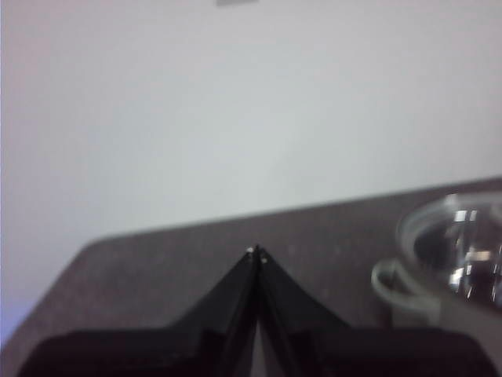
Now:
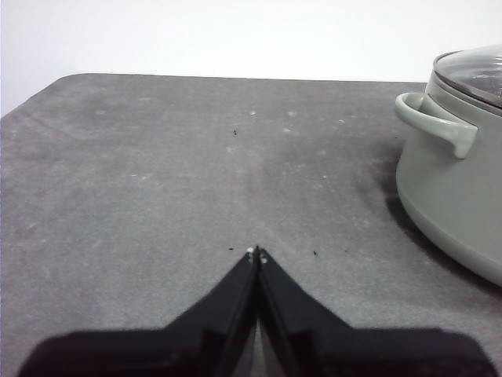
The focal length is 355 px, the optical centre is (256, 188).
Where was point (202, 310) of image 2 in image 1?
on the gripper
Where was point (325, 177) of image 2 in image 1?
hidden
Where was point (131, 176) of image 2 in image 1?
hidden
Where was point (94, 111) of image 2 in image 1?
[118, 282]
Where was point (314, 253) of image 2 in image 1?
out of view
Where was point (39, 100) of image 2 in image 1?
[68, 278]
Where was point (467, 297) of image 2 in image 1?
out of view
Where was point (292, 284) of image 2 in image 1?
on the gripper
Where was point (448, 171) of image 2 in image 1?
hidden
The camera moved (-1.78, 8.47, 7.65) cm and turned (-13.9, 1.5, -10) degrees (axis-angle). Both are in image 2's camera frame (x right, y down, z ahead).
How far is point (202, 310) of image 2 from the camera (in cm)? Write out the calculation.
Match in image 1: it moves with the camera, so can't triangulate
Depth by eye ≈ 8.7 cm
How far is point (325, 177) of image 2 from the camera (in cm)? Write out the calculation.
Match in image 1: hidden, so can't triangulate
Depth by eye ≈ 41.9 cm
